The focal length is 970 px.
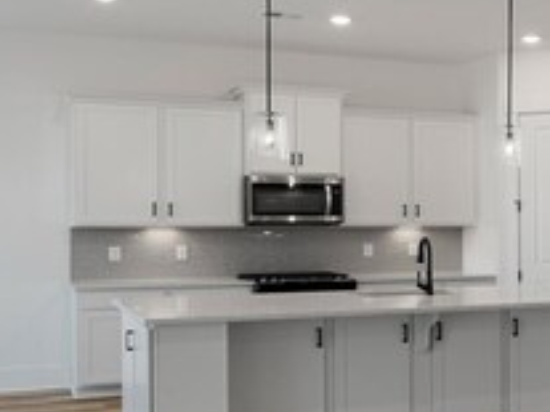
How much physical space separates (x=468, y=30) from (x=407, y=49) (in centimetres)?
86

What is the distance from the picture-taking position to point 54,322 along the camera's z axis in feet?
25.6

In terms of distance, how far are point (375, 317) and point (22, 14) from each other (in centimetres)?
369

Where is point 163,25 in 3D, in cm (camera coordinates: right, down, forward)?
(-79, -133, 746)

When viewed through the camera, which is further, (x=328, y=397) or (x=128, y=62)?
(x=128, y=62)

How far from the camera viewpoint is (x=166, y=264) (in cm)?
795

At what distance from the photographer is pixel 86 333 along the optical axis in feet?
23.8

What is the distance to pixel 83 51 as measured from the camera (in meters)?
7.93

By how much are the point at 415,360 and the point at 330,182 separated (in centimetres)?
288

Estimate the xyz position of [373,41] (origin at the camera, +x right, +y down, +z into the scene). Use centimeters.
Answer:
(80, -131, 779)

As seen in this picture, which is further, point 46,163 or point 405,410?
point 46,163

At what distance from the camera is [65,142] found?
765 centimetres

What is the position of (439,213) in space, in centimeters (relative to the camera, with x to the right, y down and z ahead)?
(142, 7, 825)

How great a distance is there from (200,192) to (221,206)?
192 millimetres

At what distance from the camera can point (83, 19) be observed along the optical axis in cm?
737

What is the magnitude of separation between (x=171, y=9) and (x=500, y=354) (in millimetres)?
3348

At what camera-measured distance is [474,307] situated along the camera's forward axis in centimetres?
499

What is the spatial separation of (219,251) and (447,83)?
2.57 metres

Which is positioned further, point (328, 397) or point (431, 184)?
point (431, 184)

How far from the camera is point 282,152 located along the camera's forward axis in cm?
776

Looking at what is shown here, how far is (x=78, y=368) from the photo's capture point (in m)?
7.22
